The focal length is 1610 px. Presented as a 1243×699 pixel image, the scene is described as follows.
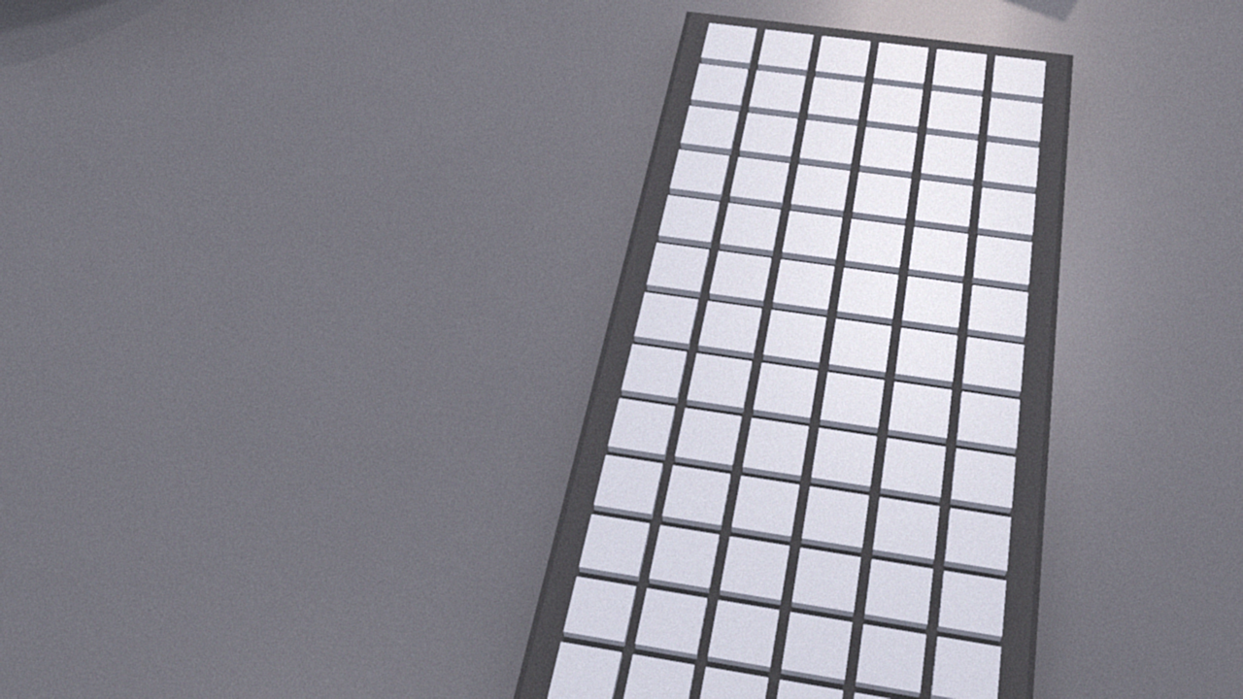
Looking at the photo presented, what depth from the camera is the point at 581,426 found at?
473 millimetres

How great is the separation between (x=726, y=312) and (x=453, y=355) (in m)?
0.084

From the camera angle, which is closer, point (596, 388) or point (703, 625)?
point (703, 625)

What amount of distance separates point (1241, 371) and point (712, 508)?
0.547ft

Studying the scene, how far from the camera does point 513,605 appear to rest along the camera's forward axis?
1.448 feet

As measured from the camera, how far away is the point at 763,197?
49.8 cm

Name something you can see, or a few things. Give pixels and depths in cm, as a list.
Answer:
- keyboard [821, 381]: 46.2 cm

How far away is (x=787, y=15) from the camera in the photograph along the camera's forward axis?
22.28 inches

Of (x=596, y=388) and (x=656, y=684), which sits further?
(x=596, y=388)

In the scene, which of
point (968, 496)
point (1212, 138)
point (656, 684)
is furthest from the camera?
point (1212, 138)

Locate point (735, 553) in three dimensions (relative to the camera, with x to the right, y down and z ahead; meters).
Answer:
(0.030, 0.054, 0.429)

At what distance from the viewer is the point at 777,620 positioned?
417mm

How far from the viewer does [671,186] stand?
19.74 inches

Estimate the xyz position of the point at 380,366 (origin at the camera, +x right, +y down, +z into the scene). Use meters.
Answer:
(-0.073, 0.005, 0.488)

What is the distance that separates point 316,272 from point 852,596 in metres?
0.201

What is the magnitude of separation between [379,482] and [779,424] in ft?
0.382

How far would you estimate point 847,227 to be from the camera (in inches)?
19.42

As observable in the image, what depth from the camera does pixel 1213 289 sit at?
1.614ft
